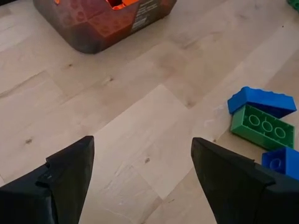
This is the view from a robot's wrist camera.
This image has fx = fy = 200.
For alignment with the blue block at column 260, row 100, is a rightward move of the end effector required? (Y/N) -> Y.
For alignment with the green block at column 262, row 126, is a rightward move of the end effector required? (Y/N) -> Y.
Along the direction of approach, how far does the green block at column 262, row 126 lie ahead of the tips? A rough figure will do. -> Around 12 cm.
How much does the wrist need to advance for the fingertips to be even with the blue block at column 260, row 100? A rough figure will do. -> Around 13 cm.
